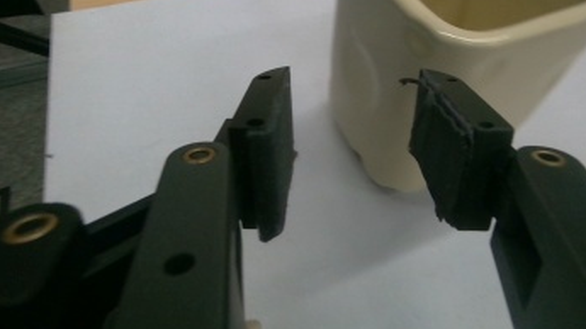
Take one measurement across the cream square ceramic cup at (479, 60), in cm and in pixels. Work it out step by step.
Physical size ≈ 9.8 cm
Edge pixels: (333, 60), (571, 60)
Apparent size = 571 − 333 = 238 px
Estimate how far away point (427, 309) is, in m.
0.164
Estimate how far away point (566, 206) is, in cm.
6.5
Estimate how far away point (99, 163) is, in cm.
19.5
